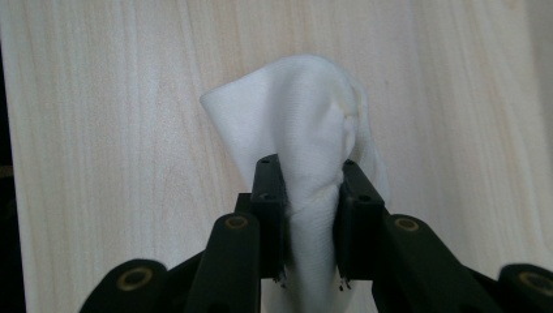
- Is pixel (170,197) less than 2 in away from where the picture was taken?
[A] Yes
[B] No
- [B]
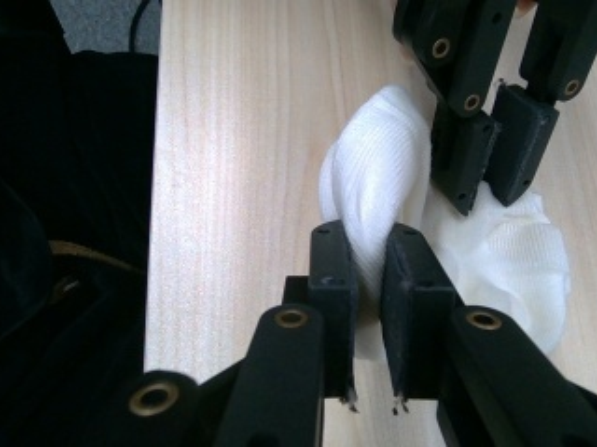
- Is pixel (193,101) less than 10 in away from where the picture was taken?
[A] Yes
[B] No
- [A]
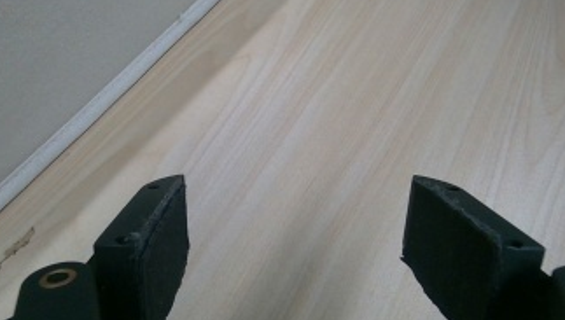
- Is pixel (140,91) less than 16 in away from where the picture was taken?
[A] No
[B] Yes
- [B]
